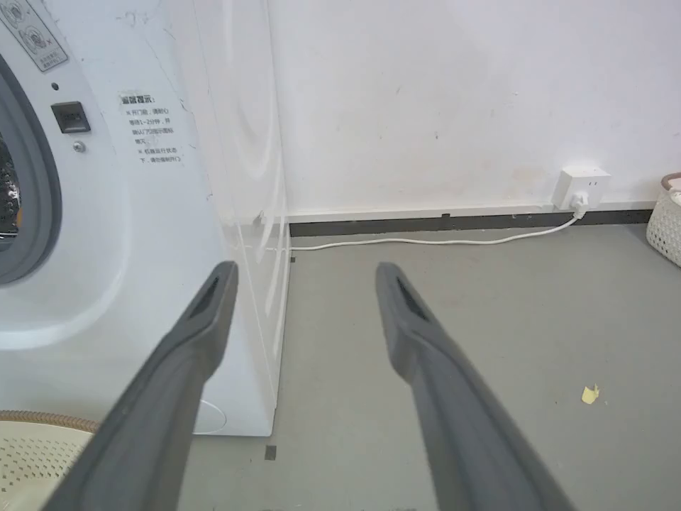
Q1. What's the depth of the yellow scrap in this frame?
A1. 59.5 cm

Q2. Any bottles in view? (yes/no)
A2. no

Q3. what is distance of the wall socket to the camera
A3. 86.1 cm

